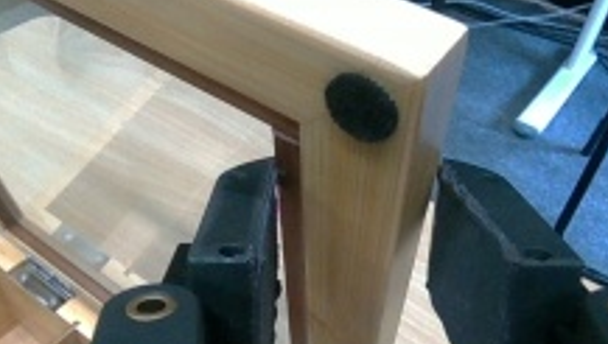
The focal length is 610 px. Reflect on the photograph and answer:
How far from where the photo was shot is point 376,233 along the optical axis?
9.2cm

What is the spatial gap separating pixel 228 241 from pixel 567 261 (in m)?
0.04

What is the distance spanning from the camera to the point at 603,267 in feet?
4.09

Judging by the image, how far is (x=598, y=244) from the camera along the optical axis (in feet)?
4.24

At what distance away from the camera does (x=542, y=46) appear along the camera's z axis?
185.5cm

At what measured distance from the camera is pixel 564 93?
1.61 meters

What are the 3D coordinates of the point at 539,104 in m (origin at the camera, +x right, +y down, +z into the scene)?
(0.602, -0.172, 1.569)

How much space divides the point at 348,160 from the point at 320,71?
1.4 cm

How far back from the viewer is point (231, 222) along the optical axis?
80 mm

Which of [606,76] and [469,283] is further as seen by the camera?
[606,76]

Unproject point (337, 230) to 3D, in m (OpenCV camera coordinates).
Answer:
(0.005, 0.009, 0.097)

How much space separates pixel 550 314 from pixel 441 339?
332 millimetres

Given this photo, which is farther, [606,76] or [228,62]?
[606,76]

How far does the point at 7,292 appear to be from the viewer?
1.101 ft

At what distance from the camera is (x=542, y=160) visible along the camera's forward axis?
58.04 inches

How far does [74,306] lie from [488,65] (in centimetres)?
163.8

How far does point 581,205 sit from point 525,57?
60.0 cm

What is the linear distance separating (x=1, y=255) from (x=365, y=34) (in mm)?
303

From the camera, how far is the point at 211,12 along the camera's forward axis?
0.08 m

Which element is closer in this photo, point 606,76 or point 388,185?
point 388,185

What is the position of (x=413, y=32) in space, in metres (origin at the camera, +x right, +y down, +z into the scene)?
(0.013, -0.017, 0.074)
